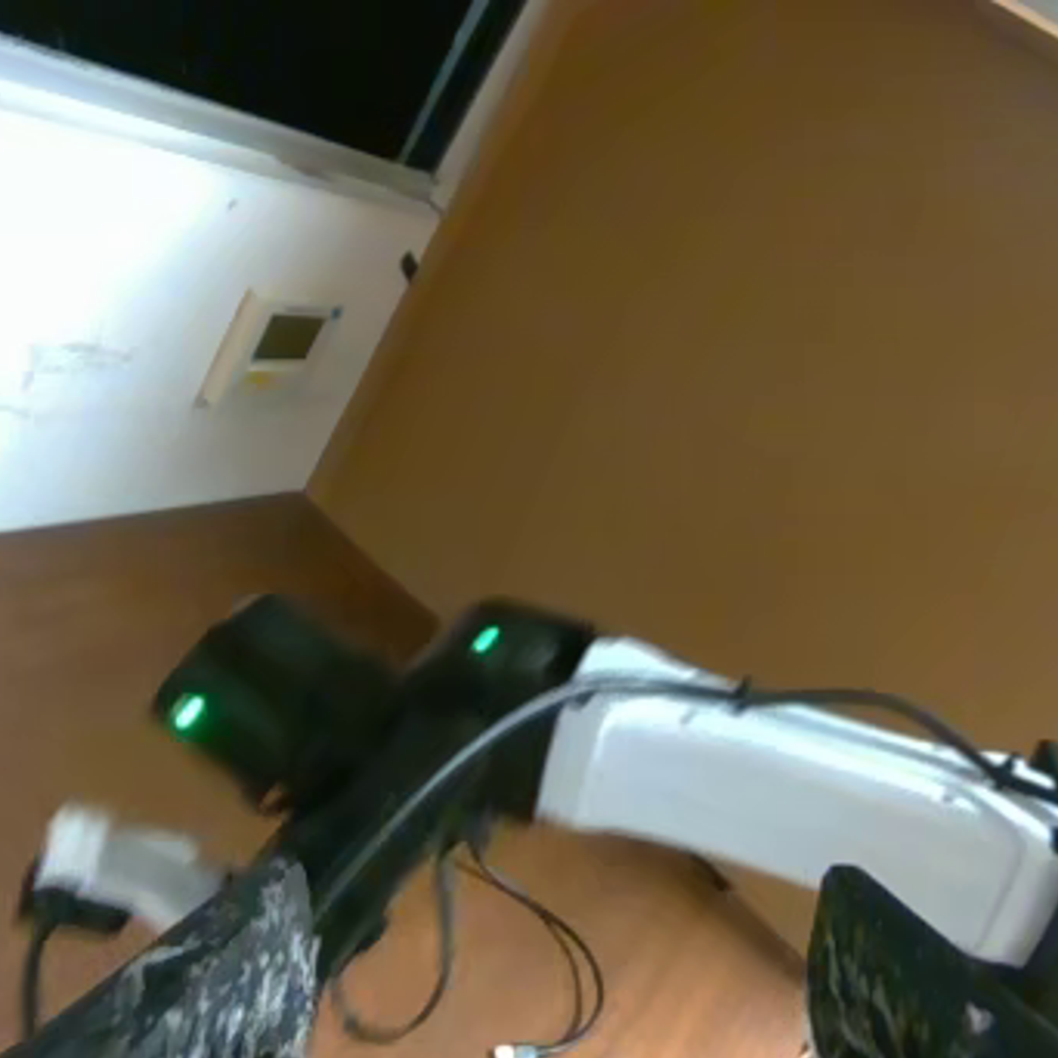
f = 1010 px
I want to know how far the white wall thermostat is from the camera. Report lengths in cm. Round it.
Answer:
approximately 96 centimeters
